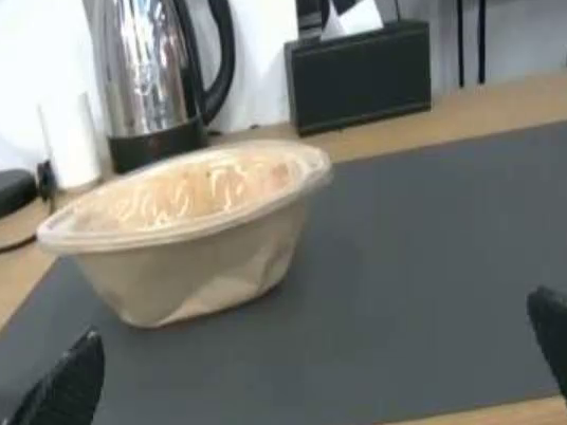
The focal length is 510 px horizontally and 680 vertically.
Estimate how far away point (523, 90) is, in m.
0.729
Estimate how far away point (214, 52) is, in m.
0.806
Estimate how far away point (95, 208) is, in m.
0.407
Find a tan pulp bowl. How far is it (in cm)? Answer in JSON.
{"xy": [187, 237], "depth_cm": 30.1}
